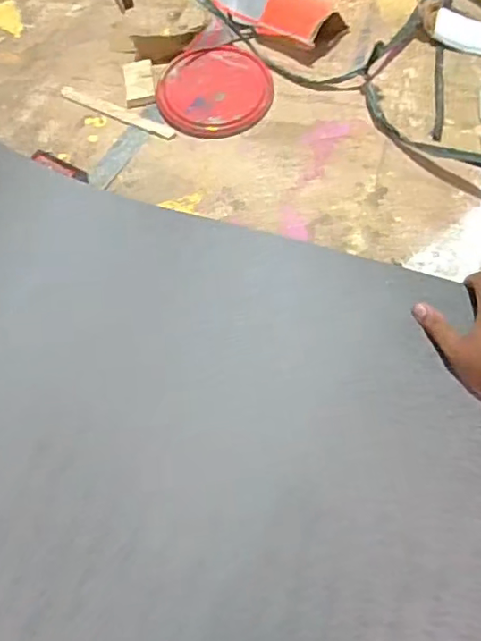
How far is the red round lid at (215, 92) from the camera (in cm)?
83.7
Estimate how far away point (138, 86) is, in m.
0.851
